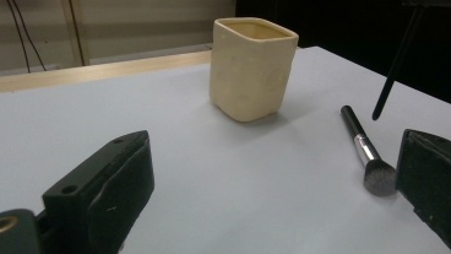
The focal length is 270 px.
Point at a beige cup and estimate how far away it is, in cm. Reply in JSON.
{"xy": [254, 47], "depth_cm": 27.5}
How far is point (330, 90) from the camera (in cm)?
46.0
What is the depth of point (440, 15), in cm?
72.6
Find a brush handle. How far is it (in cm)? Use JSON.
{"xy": [349, 118], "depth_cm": 36.4}
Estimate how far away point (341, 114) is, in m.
0.40
